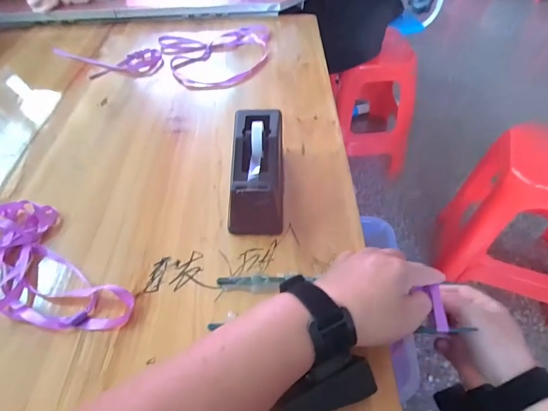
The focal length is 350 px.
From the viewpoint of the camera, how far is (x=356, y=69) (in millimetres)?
1222

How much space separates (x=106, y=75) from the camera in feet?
2.129

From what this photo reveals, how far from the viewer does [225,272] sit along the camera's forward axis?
0.358 meters

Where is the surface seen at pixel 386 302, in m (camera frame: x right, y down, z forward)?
(0.086, 0.074, 0.268)

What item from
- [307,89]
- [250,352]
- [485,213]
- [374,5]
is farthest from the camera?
[374,5]

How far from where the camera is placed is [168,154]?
490 mm

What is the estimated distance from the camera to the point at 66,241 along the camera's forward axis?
39.5cm

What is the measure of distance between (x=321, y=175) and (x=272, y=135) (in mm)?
86

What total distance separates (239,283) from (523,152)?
33.23 inches

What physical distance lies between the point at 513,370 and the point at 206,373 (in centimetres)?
25.6

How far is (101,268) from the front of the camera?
14.37 inches

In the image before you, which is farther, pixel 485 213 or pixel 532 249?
pixel 532 249

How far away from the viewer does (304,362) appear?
24.5cm

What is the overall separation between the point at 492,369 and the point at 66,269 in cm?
41.7

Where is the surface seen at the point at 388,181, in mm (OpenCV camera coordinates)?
(475, -101, 1449)

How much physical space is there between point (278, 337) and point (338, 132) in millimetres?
347

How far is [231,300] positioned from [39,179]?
0.321 meters

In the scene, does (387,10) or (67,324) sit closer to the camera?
(67,324)

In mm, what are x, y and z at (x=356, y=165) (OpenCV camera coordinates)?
(353, -172, 1502)

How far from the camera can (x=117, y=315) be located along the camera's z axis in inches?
13.06

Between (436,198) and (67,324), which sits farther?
(436,198)

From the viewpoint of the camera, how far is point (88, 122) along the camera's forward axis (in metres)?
0.547

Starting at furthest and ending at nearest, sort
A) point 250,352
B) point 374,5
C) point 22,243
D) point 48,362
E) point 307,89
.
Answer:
1. point 374,5
2. point 307,89
3. point 22,243
4. point 48,362
5. point 250,352
